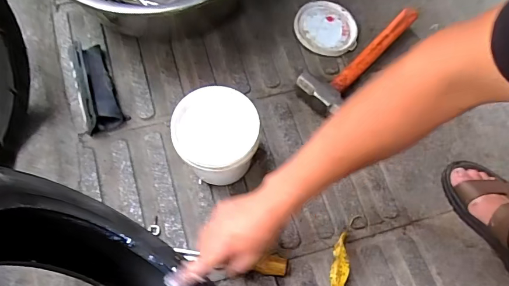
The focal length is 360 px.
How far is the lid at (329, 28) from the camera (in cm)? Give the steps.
Opposite edges: (293, 28), (358, 29)
Real span ≈ 12.9 cm
Apparent span = √((358 - 293)² + (29 - 28)²) = 65 px
Depth = focal length · real span / apparent span = 360 · 12.9 / 65 = 71.4 cm
